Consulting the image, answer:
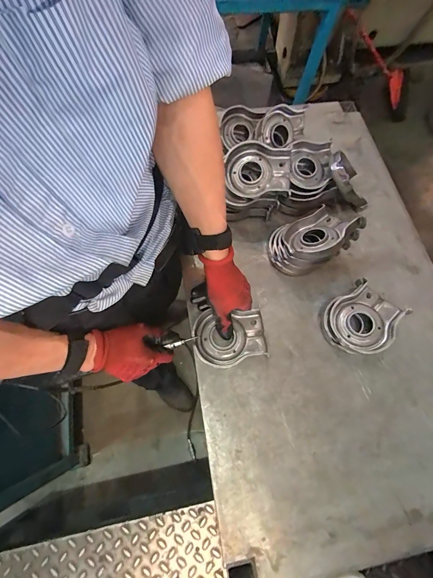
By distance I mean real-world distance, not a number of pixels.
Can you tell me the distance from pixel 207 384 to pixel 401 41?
254.4cm

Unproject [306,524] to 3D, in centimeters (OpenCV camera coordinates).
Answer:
(12.9, 33.7, 38.6)

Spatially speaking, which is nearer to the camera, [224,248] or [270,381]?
[224,248]

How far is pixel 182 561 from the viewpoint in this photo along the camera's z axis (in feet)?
2.34

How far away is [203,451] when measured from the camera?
1048 millimetres

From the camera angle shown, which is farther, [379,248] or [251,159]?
[379,248]

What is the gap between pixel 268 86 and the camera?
4.915 feet

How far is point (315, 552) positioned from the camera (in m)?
0.38

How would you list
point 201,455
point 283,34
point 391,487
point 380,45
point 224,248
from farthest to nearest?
1. point 380,45
2. point 283,34
3. point 201,455
4. point 391,487
5. point 224,248

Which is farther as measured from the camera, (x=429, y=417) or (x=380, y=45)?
(x=380, y=45)

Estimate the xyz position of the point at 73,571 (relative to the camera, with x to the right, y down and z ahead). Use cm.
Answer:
(-37.4, 73.6, 70.4)

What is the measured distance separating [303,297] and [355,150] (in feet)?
1.42

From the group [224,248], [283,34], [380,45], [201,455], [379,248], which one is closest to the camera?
[224,248]

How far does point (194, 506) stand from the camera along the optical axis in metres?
0.76

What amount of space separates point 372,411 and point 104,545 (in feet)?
2.57

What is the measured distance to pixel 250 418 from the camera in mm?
435

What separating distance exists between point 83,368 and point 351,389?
16.96 inches

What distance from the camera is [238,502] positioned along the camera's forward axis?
39.5cm

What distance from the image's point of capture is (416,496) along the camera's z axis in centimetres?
40.3

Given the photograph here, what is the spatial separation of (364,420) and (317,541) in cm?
18.2

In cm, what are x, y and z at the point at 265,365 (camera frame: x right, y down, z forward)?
(8.5, 13.4, 46.9)

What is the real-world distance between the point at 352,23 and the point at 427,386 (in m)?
2.03

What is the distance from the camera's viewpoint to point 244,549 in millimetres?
376
